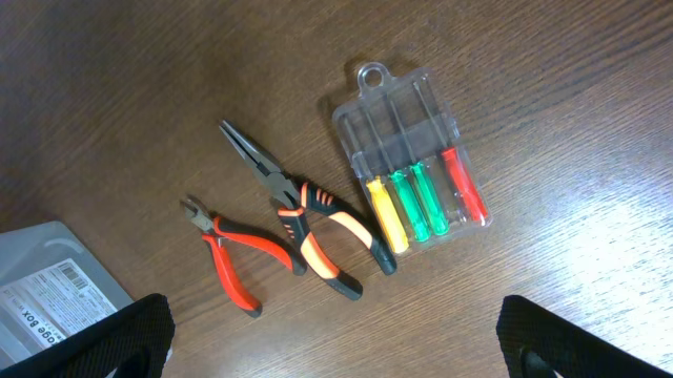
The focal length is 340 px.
The depth of the pliers near 298,200 is 252 mm.
The lateral shift required before the jaws line up with the pliers near 298,200 is 27 mm to the left.
